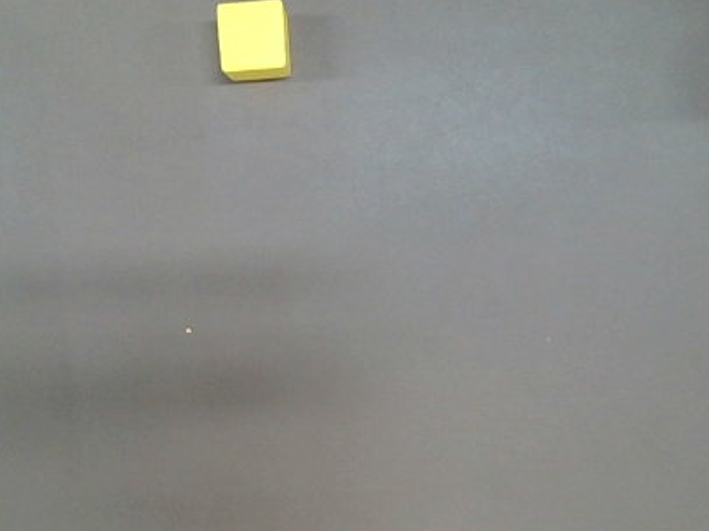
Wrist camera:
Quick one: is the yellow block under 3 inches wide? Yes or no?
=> Yes
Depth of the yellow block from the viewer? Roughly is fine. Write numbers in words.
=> Twenty inches
